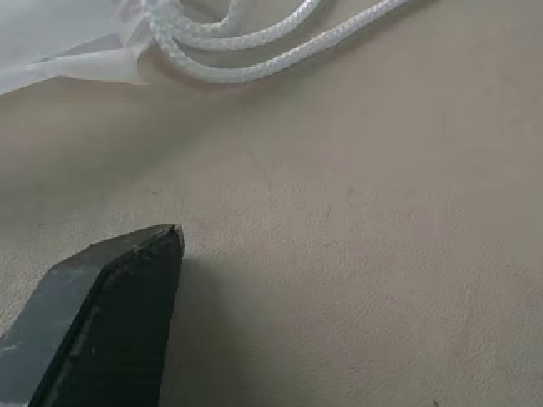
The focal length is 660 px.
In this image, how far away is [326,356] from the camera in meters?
0.098

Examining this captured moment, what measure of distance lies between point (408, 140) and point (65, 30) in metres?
0.063

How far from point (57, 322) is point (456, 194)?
73mm

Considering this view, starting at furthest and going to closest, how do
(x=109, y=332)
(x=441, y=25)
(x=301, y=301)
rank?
(x=441, y=25)
(x=301, y=301)
(x=109, y=332)

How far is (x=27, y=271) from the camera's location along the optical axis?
4.13 inches

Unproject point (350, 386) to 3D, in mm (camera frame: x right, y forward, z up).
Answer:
(11, 95, -27)

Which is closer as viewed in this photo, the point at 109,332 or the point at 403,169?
the point at 109,332

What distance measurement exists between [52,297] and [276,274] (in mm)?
41

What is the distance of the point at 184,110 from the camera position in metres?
0.123

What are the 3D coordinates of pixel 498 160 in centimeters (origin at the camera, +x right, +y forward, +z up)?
(4.3, 12.0, 0.8)

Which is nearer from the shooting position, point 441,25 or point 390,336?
point 390,336

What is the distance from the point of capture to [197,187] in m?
0.115

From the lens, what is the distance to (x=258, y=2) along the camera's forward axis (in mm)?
139

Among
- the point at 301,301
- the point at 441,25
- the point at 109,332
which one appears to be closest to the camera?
the point at 109,332

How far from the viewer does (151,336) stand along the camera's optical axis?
0.270 ft

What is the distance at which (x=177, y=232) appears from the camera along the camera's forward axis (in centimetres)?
10.3

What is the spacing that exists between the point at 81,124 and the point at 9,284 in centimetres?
3.1

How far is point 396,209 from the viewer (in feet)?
0.371

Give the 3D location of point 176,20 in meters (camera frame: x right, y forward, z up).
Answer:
(-0.017, 0.124, 0.034)

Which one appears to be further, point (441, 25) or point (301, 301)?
point (441, 25)

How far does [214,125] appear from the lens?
4.81 inches

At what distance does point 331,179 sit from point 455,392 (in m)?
0.043
